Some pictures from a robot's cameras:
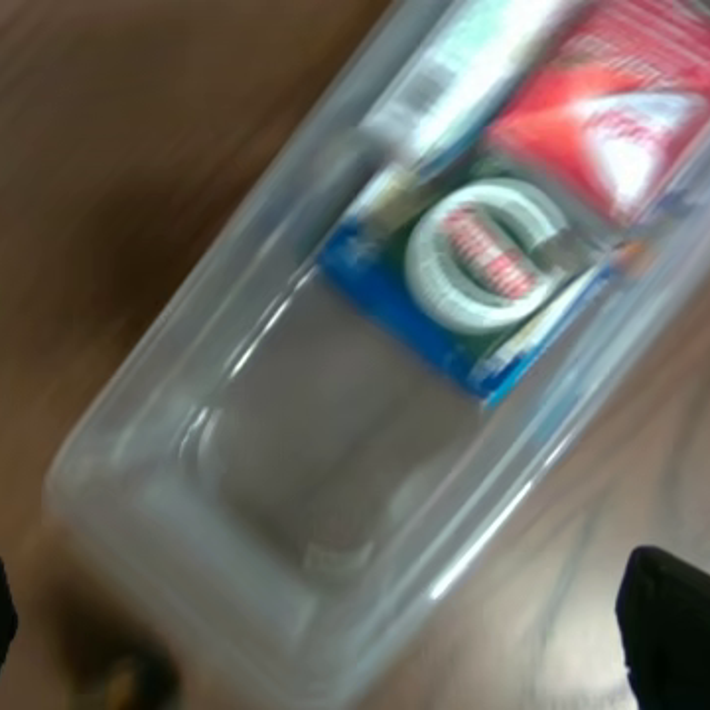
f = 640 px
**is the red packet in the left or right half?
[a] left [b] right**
b

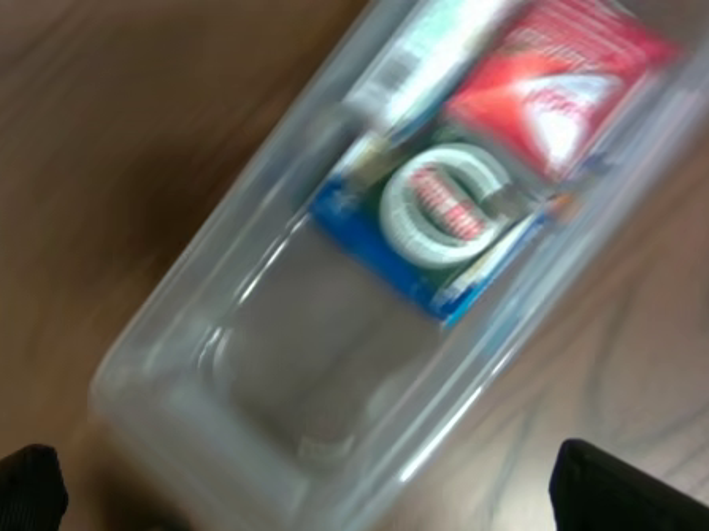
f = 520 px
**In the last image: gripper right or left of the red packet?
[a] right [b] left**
b

